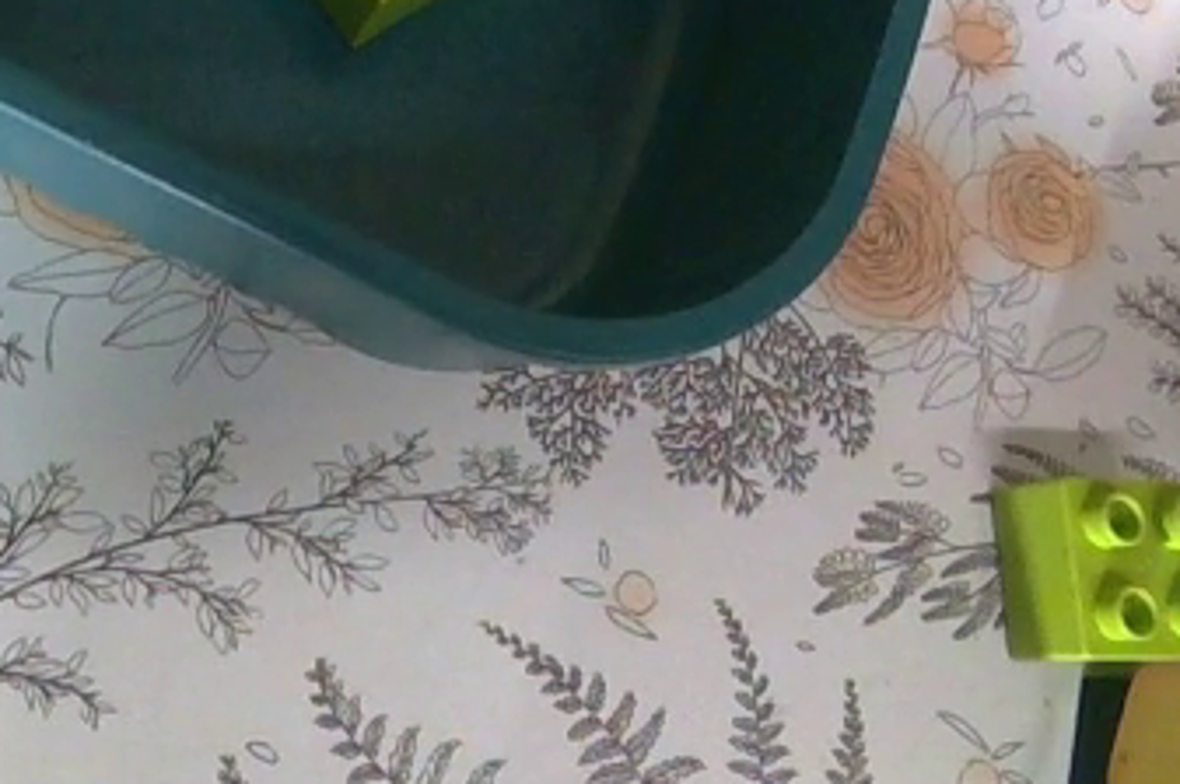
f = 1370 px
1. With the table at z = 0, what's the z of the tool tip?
~12.1 cm
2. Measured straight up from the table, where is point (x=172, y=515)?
~0.0 cm
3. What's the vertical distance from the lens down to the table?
~21.6 cm
